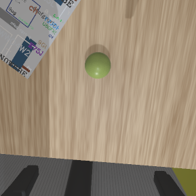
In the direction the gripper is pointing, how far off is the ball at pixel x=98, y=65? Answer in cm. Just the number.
17.7
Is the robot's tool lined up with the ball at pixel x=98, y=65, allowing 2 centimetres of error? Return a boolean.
False
